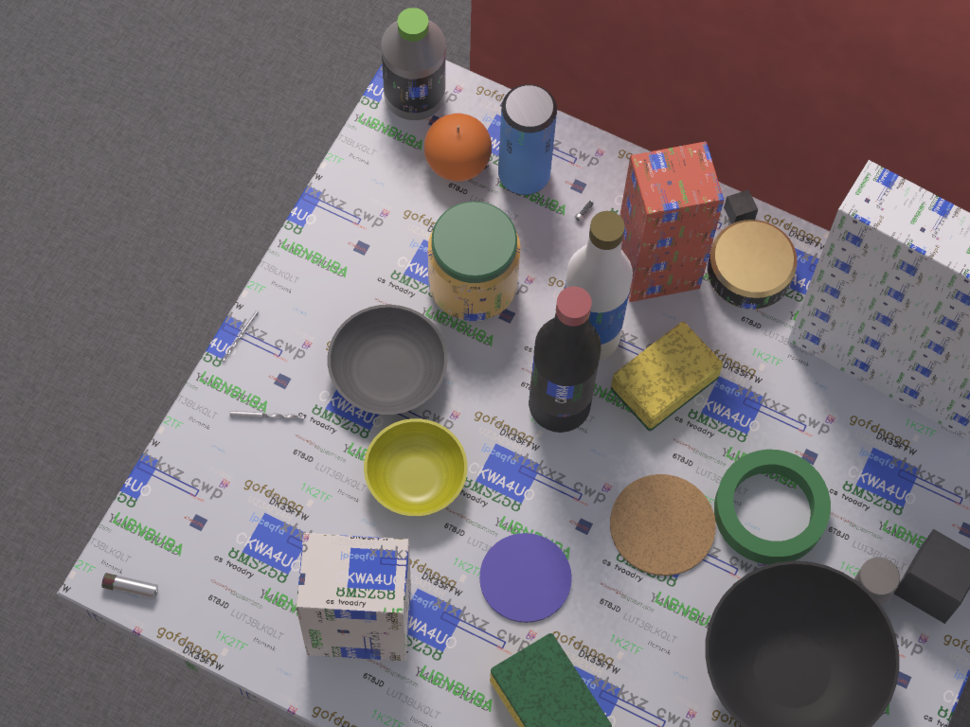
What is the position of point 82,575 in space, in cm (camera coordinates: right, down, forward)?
(-37.2, 19.6, 188.6)

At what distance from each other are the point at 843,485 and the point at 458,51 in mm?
1355

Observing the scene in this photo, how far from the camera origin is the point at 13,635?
2.723 metres

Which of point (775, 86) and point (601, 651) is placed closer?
point (601, 651)

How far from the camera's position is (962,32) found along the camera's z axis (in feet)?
6.556

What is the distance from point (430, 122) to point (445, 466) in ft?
1.236

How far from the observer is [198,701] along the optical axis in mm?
2692

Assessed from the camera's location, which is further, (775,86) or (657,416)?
(775,86)

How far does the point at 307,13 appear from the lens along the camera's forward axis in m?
3.116

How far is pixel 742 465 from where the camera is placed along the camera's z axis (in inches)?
75.43

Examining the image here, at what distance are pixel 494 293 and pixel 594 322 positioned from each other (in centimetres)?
10.8

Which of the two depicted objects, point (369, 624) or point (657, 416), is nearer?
point (369, 624)

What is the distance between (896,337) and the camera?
186.7cm

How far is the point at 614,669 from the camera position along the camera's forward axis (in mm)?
1860

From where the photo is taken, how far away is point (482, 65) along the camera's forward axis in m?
2.496

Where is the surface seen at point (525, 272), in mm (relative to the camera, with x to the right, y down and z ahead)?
(40, -90, 2018)

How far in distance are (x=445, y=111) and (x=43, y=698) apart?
107.1 cm

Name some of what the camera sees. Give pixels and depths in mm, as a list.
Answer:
- jar [474,261]: 1913 mm
